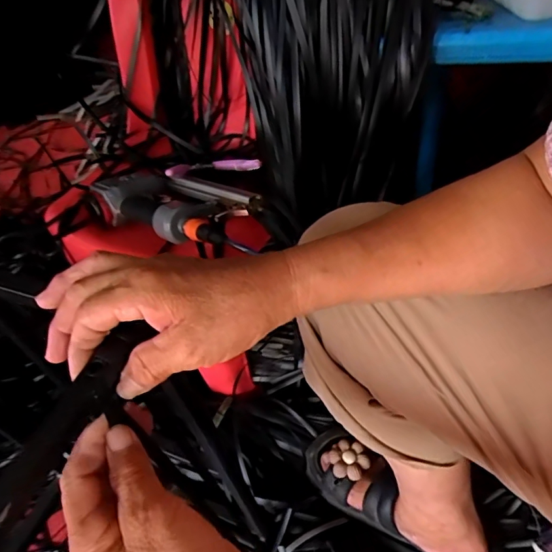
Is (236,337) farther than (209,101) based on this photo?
No

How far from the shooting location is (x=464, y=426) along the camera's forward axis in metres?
0.35

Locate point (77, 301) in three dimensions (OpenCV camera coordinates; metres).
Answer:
(-0.121, 0.016, 0.280)

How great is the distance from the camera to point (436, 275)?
295mm

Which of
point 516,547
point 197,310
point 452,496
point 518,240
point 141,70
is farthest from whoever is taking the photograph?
point 141,70

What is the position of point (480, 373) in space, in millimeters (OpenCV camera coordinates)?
(150, 71, 335)

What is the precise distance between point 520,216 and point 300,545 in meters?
0.53

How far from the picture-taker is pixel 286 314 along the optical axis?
0.27 m

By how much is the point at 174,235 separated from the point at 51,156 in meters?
1.26

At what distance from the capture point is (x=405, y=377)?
36.3cm

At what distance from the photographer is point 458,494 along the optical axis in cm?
50.2

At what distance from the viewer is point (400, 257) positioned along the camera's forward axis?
28.9 centimetres

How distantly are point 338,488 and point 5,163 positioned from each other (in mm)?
1601

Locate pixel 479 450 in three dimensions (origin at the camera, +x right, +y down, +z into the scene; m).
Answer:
(0.159, 0.136, 0.356)

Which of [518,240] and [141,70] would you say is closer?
[518,240]

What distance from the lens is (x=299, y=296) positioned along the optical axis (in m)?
0.27

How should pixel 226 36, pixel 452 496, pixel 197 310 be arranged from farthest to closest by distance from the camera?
pixel 226 36, pixel 452 496, pixel 197 310

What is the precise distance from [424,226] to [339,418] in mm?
244

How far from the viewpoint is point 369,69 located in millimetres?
642

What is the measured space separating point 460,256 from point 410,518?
396 mm

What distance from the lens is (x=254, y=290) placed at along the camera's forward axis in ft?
0.84

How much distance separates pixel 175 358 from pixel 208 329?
2.4 cm

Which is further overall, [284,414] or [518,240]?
[284,414]
